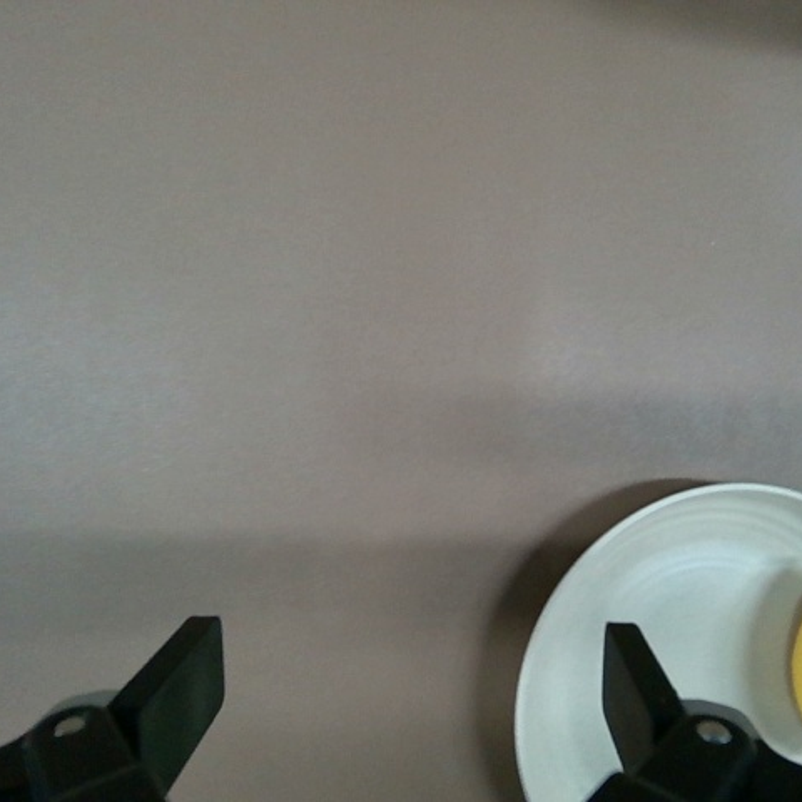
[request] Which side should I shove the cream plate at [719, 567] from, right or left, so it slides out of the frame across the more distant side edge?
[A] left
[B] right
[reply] B
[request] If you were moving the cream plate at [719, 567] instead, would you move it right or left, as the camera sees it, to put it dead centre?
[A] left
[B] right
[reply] A
